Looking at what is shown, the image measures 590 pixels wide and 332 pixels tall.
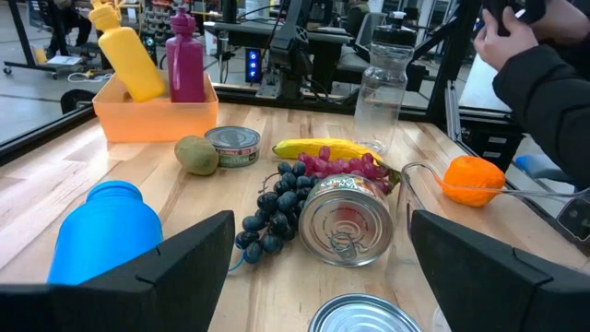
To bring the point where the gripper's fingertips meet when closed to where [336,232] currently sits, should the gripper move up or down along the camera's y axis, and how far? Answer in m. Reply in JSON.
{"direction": "down", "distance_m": 0.040}

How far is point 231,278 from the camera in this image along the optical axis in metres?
0.26

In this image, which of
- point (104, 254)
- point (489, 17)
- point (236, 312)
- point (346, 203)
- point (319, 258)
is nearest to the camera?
point (104, 254)

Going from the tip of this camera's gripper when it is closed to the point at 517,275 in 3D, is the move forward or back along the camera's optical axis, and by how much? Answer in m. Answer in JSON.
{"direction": "back", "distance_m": 0.047}

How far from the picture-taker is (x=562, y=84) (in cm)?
34.1

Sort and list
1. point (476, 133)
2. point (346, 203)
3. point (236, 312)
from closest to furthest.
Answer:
point (236, 312) → point (346, 203) → point (476, 133)

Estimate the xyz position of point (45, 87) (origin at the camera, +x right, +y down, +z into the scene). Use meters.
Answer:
(-2.780, -0.904, 3.258)

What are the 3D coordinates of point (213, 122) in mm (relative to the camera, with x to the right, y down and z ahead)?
(-143, -80, 508)

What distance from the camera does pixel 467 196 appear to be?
0.40 metres

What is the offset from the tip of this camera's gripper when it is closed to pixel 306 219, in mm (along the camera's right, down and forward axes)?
(-2, 28, 165)

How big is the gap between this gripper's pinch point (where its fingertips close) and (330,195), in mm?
152

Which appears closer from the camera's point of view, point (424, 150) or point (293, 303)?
point (293, 303)

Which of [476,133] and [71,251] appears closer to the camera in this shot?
[71,251]

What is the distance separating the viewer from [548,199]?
0.43 meters

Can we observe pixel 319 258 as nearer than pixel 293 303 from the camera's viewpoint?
No

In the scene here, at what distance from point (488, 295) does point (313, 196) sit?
0.654ft

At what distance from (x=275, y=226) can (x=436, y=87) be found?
0.64m

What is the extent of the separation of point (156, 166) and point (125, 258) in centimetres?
25.9

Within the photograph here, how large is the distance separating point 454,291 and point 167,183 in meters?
0.37

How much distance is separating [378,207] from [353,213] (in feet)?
0.07

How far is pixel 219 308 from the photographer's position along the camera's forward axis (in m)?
0.24

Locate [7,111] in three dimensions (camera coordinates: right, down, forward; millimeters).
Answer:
(-2545, -509, 2600)

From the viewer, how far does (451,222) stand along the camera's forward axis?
0.09 meters

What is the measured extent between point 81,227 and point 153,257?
17.9cm

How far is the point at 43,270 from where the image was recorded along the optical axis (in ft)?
0.82

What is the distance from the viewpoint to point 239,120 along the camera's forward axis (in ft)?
2.03

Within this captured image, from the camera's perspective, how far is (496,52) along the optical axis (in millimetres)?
401
